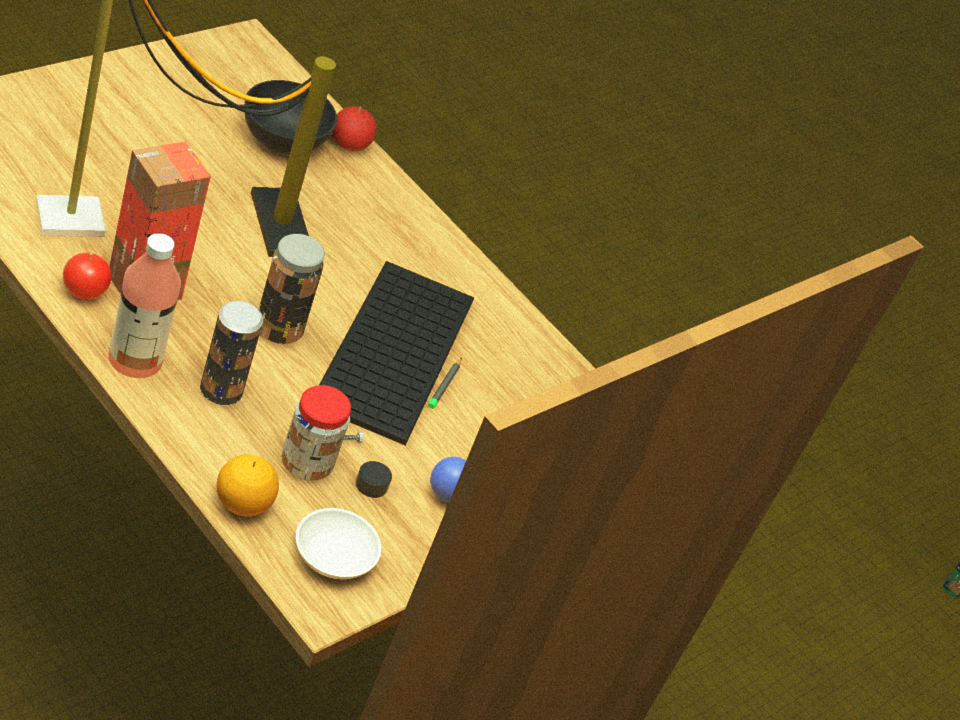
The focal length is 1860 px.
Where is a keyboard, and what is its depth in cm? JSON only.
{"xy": [396, 350], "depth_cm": 239.8}
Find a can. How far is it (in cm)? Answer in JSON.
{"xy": [231, 353], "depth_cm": 220.2}
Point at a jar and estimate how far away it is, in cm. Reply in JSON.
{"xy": [316, 432], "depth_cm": 216.0}
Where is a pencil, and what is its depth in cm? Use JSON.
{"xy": [444, 384], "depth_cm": 239.0}
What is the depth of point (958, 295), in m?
4.390
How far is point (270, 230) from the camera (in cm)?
249.7
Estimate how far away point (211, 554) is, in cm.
322.9
